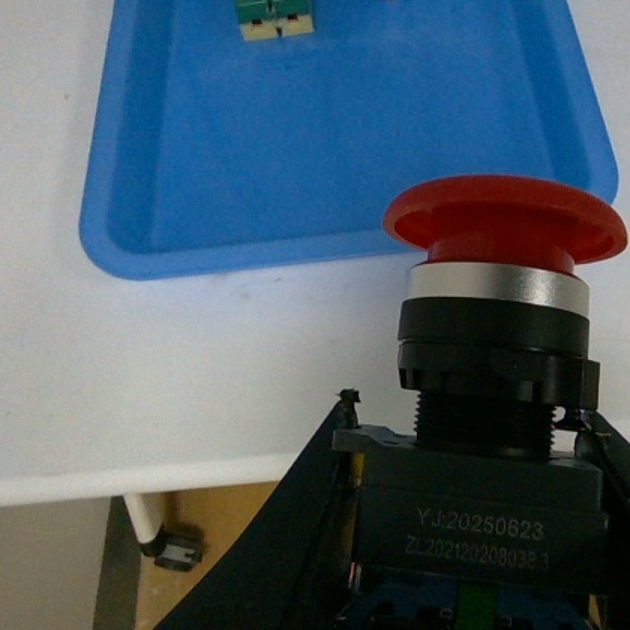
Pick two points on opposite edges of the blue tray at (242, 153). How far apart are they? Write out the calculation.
Actual size ~ 25.7 cm
Edge pixels: (101, 94), (593, 94)
Size in the image = 593 - 101 = 492 px
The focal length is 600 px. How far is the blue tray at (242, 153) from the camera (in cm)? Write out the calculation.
Depth = focal length * actual size / size in the image = 600 * 25.7 / 492 = 31.3 cm
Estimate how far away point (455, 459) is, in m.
0.075
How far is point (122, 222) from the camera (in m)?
0.294
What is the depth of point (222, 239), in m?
0.312
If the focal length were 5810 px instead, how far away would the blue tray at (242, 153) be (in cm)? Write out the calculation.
Depth = focal length * actual size / size in the image = 5810 * 25.7 / 492 = 303.5 cm
